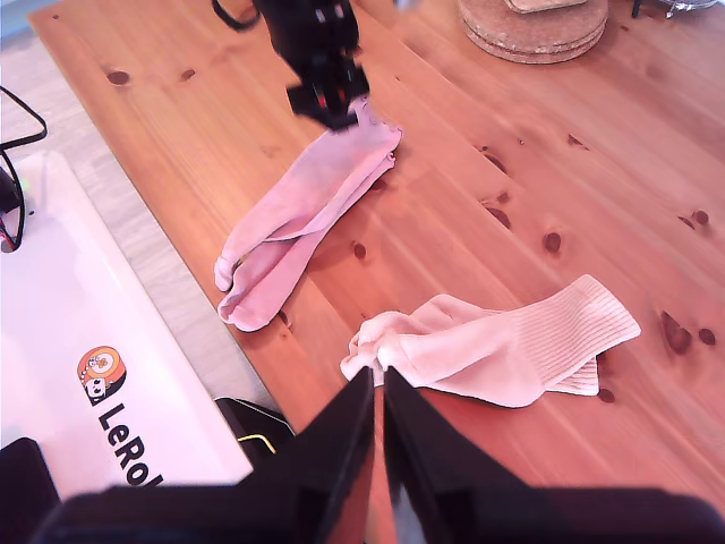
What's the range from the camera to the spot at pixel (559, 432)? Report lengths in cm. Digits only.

40.3

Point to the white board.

(91, 340)

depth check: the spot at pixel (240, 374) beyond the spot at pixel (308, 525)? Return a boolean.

True

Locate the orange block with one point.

Not found.

